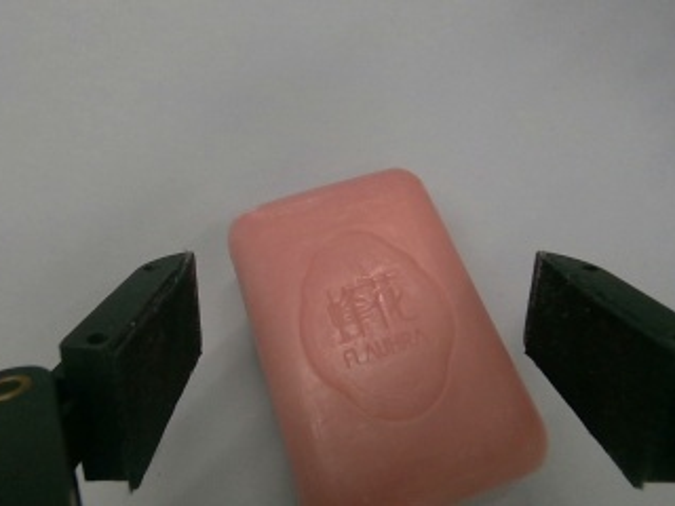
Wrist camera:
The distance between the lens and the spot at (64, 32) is 7 inches.
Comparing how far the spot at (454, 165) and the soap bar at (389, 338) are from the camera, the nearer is the soap bar at (389, 338).
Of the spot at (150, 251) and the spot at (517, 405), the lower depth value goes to the spot at (517, 405).
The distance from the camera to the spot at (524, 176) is 6 inches.
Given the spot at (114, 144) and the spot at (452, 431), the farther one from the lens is the spot at (114, 144).
